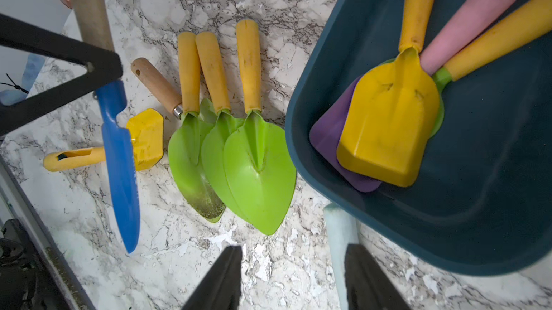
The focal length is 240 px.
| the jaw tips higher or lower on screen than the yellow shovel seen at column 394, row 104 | lower |
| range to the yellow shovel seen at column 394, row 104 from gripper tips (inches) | 5.3 |
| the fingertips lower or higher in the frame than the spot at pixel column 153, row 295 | higher |
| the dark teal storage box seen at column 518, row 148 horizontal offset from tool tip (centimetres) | right by 16.7 |
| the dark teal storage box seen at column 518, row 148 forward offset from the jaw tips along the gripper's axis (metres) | 0.088 |
